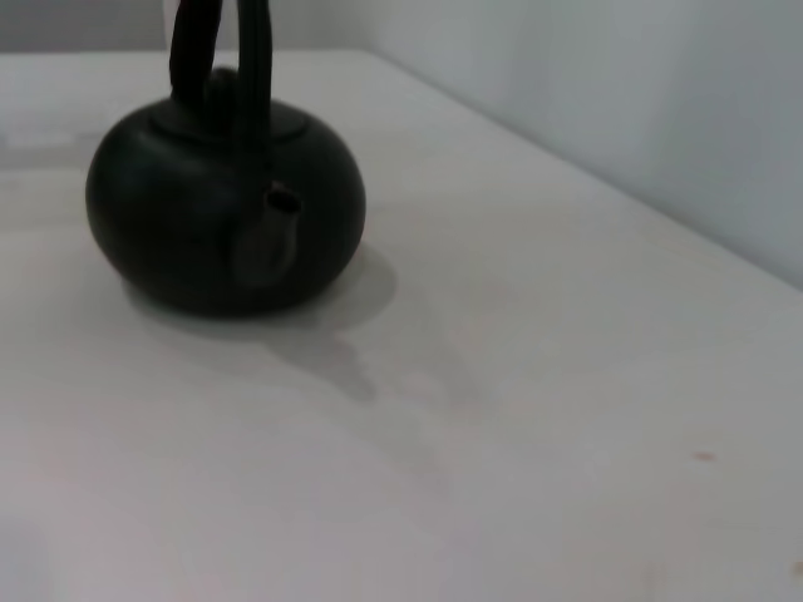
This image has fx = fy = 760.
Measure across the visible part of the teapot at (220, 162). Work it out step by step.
Physical span ≈ 11.3 cm
Opposite edges: (93, 233), (309, 114)
Span in the image = sqrt((309 - 93)^2 + (233 - 114)^2) = 247 px
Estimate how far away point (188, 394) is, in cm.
31.1
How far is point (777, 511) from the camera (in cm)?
28.3
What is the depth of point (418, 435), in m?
0.301
